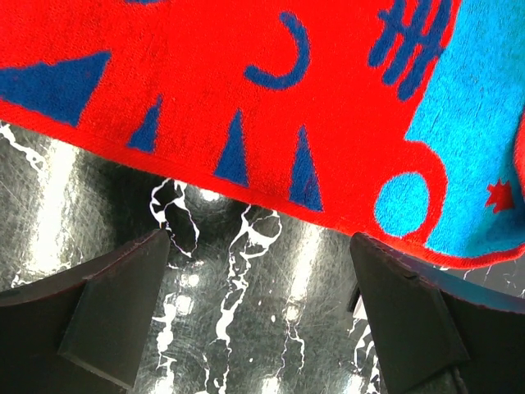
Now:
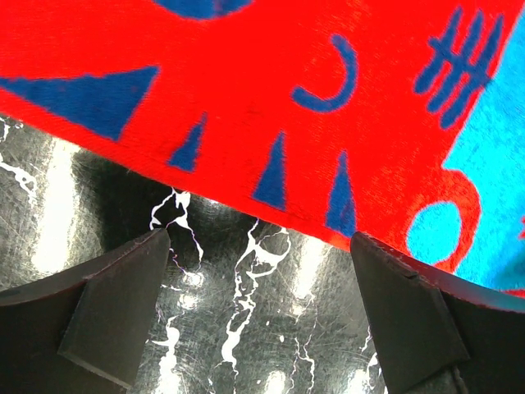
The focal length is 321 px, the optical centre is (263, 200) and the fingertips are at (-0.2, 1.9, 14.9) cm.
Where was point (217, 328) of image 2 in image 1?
[212, 306]
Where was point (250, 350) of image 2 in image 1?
[243, 329]
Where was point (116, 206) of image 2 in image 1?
[118, 186]
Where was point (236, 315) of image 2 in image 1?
[230, 294]
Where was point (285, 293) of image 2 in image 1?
[276, 274]
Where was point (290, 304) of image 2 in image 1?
[281, 285]
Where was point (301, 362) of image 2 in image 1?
[291, 342]
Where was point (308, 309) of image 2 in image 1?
[298, 290]
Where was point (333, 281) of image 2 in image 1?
[322, 264]
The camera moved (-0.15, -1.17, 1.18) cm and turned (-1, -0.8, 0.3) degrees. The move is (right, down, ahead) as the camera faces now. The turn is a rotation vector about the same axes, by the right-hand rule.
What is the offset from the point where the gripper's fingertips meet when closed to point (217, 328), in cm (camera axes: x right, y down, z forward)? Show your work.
Same point in image 1: (212, 306)
Lens distortion: small
Corrected for the turn = (212, 306) rotated by (1, 0.8, -0.3) degrees = (217, 300)
Parallax in y = 300 - 328 = -28 px
Pixels from centre = 300 - 200 = 100 px
Depth = (focal length * move down - pixels from centre * move ahead) / parallax = (321 * (-1.17) - 100 * 1.18) / (-28) = (-375.57 - 118) / (-28) = -493.57 / (-28) = 17.6 cm
Right of the camera = (x - centre x) * depth / focal length = (217 - 263) * 17.6 / 321 = -2.5 cm
Down from the camera = (y - centre y) * depth / focal length = (328 - 200) * 17.6 / 321 = 7.0 cm
From the fingertips = (right, down, depth) - fingertips = (-2.5, 7.0, 17.6) - (-0.2, 1.9, 14.9) = (-2.3, 5.1, 2.7) cm
Between the fingers? no
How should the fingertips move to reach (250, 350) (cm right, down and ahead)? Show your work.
Same point in image 1: (243, 329)
Lens distortion: small
Corrected for the turn = (243, 329) rotated by (1, 0.8, -0.3) degrees = (248, 323)
Parallax in y = 323 - 350 = -27 px
Pixels from centre = 323 - 200 = 123 px
Depth = (focal length * move down - pixels from centre * move ahead) / parallax = (321 * (-1.17) - 123 * 1.18) / (-27) = (-375.57 - 145.14) / (-27) = -520.71 / (-27) = 19.3 cm
Right of the camera = (x - centre x) * depth / focal length = (250 - 263) * 19.3 / 321 = -0.8 cm
Down from the camera = (y - centre y) * depth / focal length = (350 - 200) * 19.3 / 321 = 9.0 cm
From the fingertips = (right, down, depth) - fingertips = (-0.8, 9.0, 19.3) - (-0.2, 1.9, 14.9) = (-0.6, 7.1, 4.4) cm
Between the fingers? no
